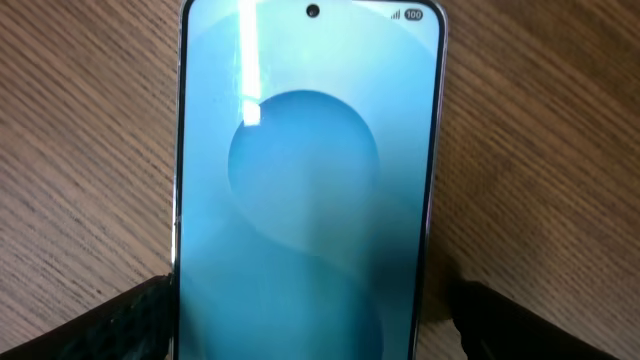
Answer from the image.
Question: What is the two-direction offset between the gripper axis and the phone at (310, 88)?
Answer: left by 2 millimetres; up by 56 millimetres

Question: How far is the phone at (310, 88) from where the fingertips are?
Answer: about 59 millimetres

